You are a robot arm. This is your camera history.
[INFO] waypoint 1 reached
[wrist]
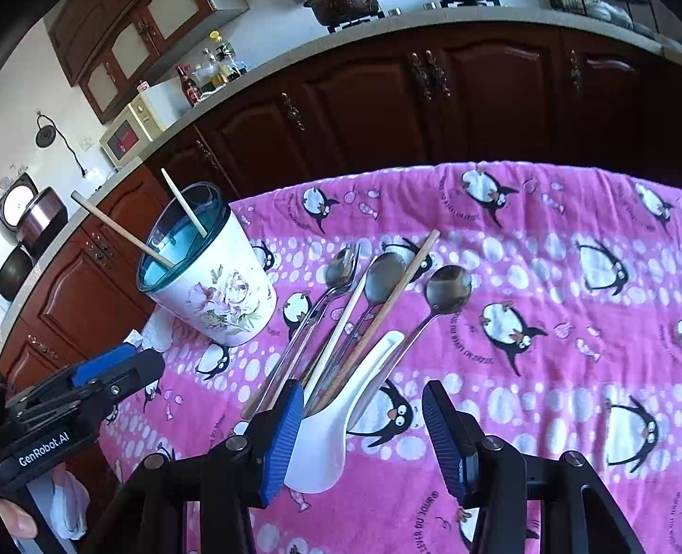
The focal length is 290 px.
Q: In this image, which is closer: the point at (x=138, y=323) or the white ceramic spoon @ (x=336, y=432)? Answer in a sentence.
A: Looking at the point at (x=138, y=323) and the white ceramic spoon @ (x=336, y=432), the camera sits closer to the white ceramic spoon @ (x=336, y=432).
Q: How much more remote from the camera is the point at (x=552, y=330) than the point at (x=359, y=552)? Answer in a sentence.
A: The point at (x=552, y=330) is farther from the camera than the point at (x=359, y=552) by 0.055 meters.
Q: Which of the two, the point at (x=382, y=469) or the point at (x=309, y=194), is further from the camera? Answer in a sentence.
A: Between the point at (x=309, y=194) and the point at (x=382, y=469), the one that lies farther from the camera is the point at (x=309, y=194).
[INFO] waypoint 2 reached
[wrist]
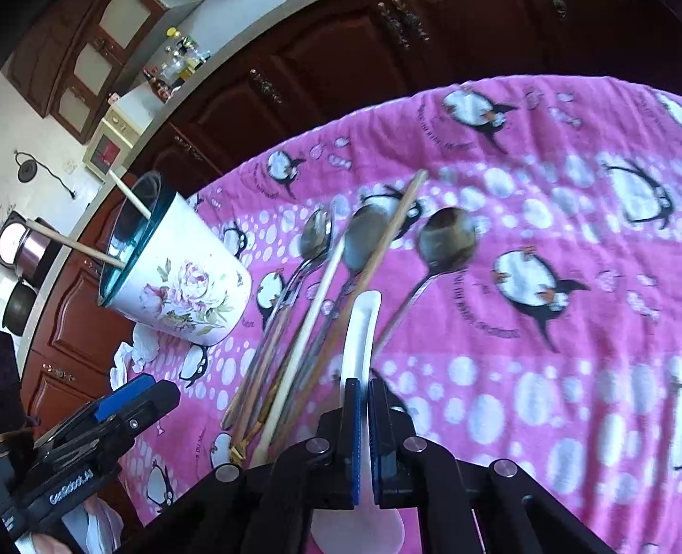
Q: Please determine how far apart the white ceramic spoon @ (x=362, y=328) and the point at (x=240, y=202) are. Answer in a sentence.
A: The distance of the white ceramic spoon @ (x=362, y=328) from the point at (x=240, y=202) is about 0.250 meters.
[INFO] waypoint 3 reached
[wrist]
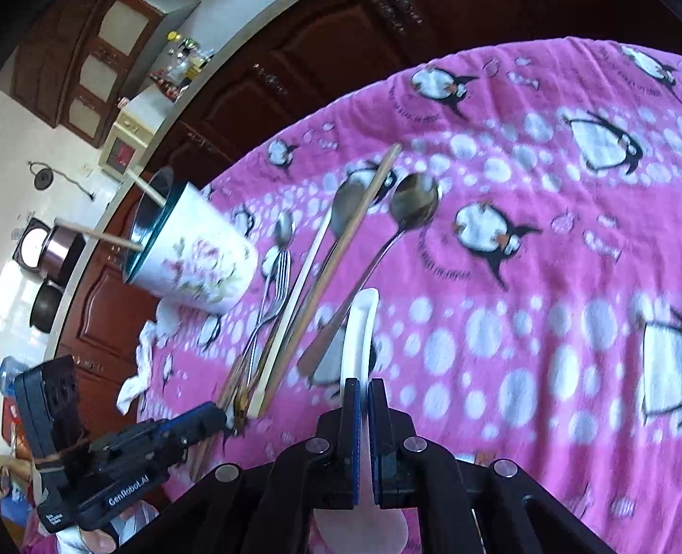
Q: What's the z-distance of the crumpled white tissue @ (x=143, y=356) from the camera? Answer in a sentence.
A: From the viewpoint of this photo, the crumpled white tissue @ (x=143, y=356) is 0.357 meters away.
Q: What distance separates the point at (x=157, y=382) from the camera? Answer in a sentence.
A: The depth of the point at (x=157, y=382) is 0.338 meters.
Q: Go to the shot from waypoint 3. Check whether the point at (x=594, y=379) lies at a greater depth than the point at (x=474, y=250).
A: Nope.
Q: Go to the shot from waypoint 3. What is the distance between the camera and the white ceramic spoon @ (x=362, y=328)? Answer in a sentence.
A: Judging by eye, the white ceramic spoon @ (x=362, y=328) is 0.144 meters from the camera.
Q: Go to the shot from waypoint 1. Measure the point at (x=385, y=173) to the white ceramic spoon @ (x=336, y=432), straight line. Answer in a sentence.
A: distance from the point at (x=385, y=173) to the white ceramic spoon @ (x=336, y=432) is roughly 0.261 meters
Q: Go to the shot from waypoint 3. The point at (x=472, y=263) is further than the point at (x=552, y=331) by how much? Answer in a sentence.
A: The difference in camera distance, the point at (x=472, y=263) minus the point at (x=552, y=331), is 0.045 meters.
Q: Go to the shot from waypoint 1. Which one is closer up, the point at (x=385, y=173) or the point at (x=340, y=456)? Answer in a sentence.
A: In the comparison between the point at (x=385, y=173) and the point at (x=340, y=456), the closer to the camera is the point at (x=340, y=456).
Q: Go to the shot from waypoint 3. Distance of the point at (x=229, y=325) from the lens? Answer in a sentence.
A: Judging by eye, the point at (x=229, y=325) is 0.274 meters from the camera.
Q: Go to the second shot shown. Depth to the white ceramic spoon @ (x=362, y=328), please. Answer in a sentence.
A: The depth of the white ceramic spoon @ (x=362, y=328) is 0.143 meters.
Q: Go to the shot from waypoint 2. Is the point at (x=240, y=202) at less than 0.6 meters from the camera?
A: Yep.
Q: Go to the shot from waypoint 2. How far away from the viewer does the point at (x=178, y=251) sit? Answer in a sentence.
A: The point at (x=178, y=251) sits 0.194 meters from the camera.
